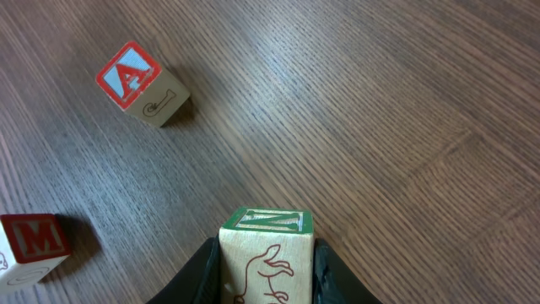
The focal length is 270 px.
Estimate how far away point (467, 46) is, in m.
0.14
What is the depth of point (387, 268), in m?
0.12
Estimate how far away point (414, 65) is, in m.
0.14
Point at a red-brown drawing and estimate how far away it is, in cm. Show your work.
Pixel: (263, 268)
Endpoints: (245, 274), (294, 274)
Size in the image = 294 - 245 = 49 px
Real size: about 1.5 cm
Distance = focal length * real size / size in the image = 270 * 1.5 / 49 = 8.3 cm
